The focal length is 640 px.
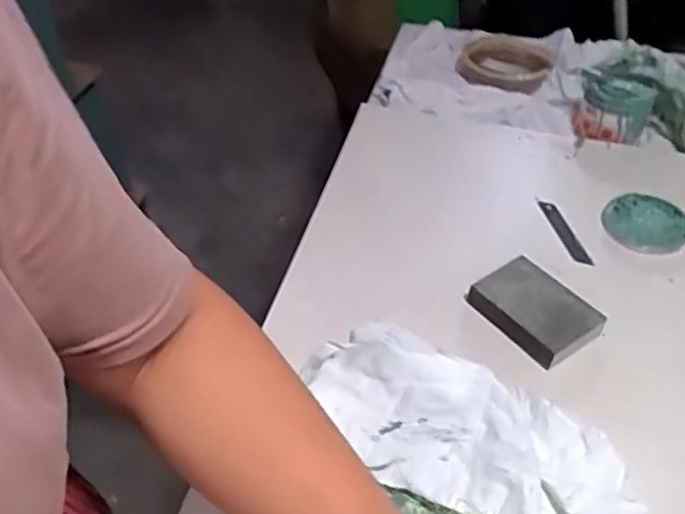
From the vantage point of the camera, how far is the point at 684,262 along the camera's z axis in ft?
2.074

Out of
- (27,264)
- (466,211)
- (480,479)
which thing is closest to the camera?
(27,264)

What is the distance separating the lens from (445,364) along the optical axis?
0.465 m

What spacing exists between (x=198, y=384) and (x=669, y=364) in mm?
452

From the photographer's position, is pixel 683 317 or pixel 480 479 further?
pixel 683 317

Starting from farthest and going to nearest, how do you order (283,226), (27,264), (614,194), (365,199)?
(283,226) > (365,199) > (614,194) > (27,264)

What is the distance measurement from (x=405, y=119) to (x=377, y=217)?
0.156 meters

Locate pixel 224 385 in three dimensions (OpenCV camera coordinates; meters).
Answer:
(-0.055, 0.060, 0.301)

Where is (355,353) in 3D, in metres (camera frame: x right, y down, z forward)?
(0.010, 0.072, 0.477)

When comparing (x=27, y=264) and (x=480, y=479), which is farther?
(x=480, y=479)

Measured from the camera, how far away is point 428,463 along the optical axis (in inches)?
17.38

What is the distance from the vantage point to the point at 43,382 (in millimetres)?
246

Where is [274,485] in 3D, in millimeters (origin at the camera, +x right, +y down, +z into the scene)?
(-30, 102, 285)

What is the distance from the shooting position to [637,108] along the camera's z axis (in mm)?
744

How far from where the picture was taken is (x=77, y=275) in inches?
9.88

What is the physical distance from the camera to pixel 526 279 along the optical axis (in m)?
0.573

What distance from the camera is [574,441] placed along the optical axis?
0.462 metres

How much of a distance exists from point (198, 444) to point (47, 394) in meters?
0.076

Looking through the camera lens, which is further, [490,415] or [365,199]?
[365,199]

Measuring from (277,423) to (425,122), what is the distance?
2.045 ft

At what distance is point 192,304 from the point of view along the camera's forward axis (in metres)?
0.314

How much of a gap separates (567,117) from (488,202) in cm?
16.9

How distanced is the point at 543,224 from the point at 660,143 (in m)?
0.235
